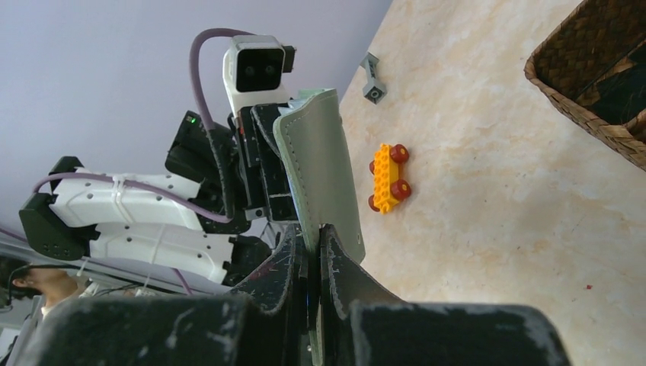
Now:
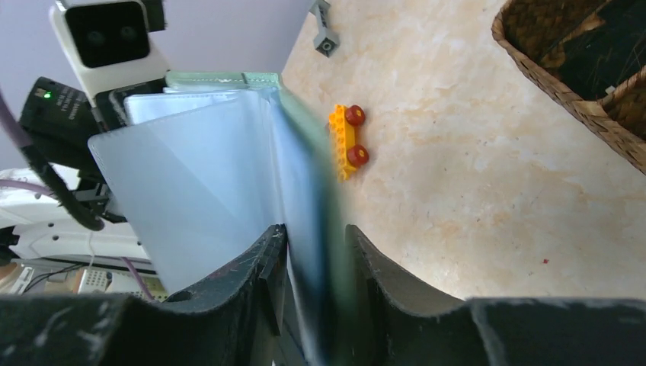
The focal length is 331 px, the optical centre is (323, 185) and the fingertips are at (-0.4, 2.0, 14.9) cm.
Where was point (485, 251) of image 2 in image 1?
[526, 277]
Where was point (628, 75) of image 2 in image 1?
out of view
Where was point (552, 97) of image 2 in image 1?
[586, 129]
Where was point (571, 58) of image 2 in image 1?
[605, 96]
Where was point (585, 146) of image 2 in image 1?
[624, 175]
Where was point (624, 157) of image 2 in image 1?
out of view
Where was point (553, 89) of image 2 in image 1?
[583, 119]
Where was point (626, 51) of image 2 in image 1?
out of view
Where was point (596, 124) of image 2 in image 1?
[625, 146]
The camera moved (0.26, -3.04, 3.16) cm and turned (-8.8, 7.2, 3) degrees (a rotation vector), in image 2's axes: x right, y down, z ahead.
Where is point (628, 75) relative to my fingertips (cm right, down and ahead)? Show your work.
In image 1: out of view, so can't triangulate
Estimated depth ≈ 22.4 cm
Right of the camera ≈ 21.0 cm
Down from the camera ≈ -7.5 cm
From the fingertips = (right, down, depth) - fingertips = (21.0, -7.5, 22.4) - (-0.4, 2.0, 14.9) = (21.4, -9.5, 7.5) cm
Would closing now pinch that exact spot? no
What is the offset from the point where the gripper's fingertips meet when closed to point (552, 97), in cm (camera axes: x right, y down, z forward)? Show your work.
In image 1: (586, 129)
Lens distortion: small
Without the rotation = (586, 129) rotated by (8.8, -7.2, -3) degrees = (528, 70)
Disparity in y = 70 - 97 = -27 px
Pixels from centre = 70 - 185 = -115 px
Depth = (focal length · move down - pixels from centre · move ahead) / disparity = (331 · (-3.04) - (-115) · 3.16) / (-27) = (-1006.24 - (-363.4)) / (-27) = -642.84 / (-27) = 23.8 cm
Right of the camera ≈ 16.8 cm
Down from the camera ≈ -6.3 cm
From the fingertips = (right, down, depth) - fingertips = (16.8, -6.3, 23.8) - (-0.4, 2.0, 14.9) = (17.2, -8.3, 8.9) cm
Would closing now pinch that exact spot? no
